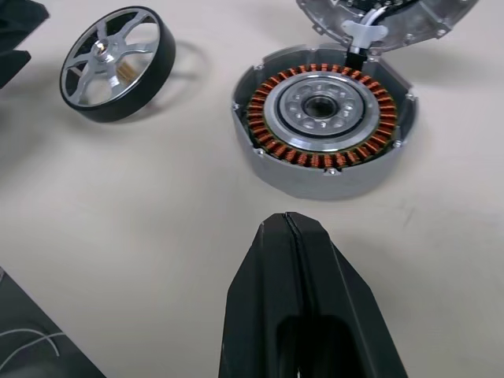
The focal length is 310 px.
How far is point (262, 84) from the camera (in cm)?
17.6
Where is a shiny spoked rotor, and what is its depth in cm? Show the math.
Pixel: (118, 64)
Edge pixels: (74, 109), (162, 21)
Size in pixels = sqrt((162 - 74)**2 + (109 - 21)**2) = 124 px
Real size ~ 7.7 cm
Depth = focal length * real size / size in pixels = 310 * 7.7 / 124 = 19.2 cm
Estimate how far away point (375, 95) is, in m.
0.164
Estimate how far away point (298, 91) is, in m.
0.169
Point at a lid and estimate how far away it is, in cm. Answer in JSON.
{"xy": [380, 27], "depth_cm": 15.5}
